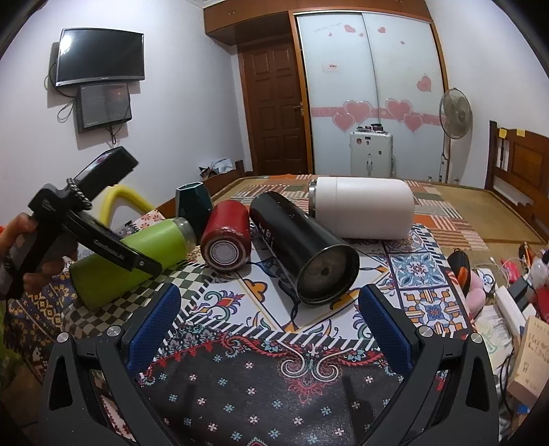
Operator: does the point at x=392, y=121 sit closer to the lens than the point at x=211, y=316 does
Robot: no
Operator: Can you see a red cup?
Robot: yes
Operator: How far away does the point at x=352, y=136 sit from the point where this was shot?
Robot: ~1.5 metres
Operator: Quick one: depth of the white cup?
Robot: ~0.2 metres
